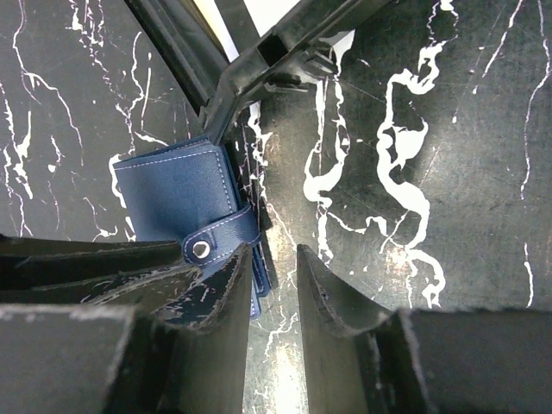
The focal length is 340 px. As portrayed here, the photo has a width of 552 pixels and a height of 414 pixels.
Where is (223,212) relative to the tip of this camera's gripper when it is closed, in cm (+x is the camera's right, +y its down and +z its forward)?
(-2.9, -1.8, 3.5)

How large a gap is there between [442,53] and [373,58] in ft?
0.099

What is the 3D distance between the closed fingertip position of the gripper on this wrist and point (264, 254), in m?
0.057

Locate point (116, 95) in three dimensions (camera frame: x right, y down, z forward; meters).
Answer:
(-0.099, -0.070, 0.202)

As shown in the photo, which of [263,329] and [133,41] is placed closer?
[133,41]

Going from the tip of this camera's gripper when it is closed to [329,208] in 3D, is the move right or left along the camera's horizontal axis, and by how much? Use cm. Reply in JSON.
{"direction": "right", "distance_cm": 2.9}

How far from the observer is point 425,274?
0.181 m

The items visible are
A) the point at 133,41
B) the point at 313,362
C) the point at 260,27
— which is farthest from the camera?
the point at 133,41

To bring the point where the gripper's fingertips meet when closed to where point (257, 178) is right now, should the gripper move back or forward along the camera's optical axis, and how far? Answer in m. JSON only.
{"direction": "forward", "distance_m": 0.043}

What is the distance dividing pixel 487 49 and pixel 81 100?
8.84 inches

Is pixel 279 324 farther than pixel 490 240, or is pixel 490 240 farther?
pixel 279 324

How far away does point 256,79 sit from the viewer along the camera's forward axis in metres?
0.098

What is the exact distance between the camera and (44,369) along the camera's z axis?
1.22 inches

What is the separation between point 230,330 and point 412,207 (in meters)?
0.125

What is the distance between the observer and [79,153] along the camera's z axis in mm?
223

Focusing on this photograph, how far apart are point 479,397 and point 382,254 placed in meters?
0.160

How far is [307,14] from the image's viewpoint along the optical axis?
90 mm

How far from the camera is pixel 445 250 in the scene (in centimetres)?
17.4

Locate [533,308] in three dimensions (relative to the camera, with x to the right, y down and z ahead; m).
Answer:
(0.130, 0.050, 0.170)

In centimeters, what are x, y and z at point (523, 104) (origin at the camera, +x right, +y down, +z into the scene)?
(10.7, -4.6, 14.6)

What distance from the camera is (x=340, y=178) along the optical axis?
0.179 metres

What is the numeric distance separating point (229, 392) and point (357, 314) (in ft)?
0.121

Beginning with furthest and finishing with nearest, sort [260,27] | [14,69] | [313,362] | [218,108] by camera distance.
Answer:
[14,69] → [260,27] → [218,108] → [313,362]

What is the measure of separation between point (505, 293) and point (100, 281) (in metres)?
0.195

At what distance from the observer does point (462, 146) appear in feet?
0.518

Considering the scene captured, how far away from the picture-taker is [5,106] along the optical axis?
0.753 feet
